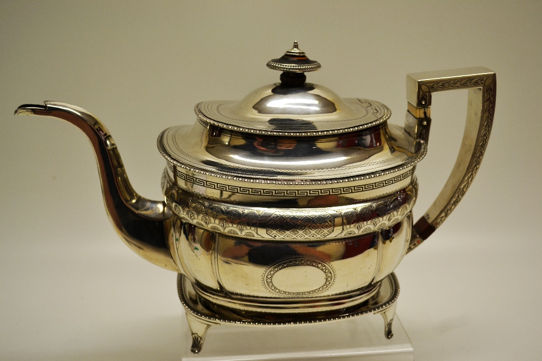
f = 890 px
(1) What gripper opening do I need for the stand foot at [388, 319]?
Solution: 1.2 cm
(2) What's the biggest dimension of the teapot lid at [294, 105]?
Solution: 11.3 cm
(3) What's the z-distance of the teapot lid at [294, 105] from the camera?
Solution: 52.6 cm
